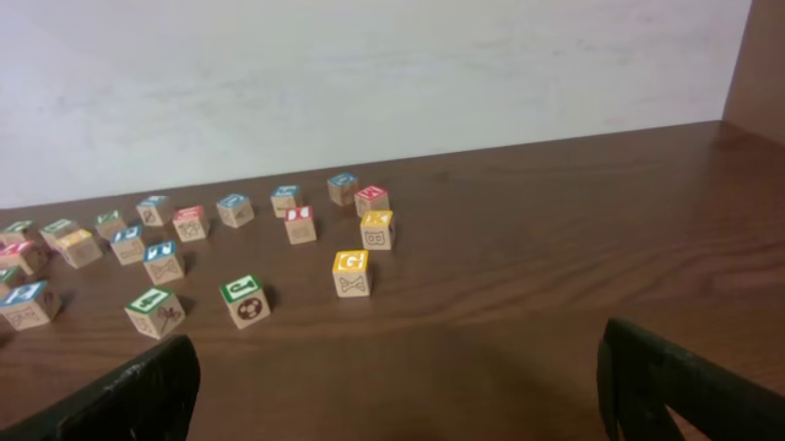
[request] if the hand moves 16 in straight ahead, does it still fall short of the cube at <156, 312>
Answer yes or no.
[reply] no
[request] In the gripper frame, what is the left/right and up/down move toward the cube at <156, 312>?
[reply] left: 197 mm, down: 139 mm
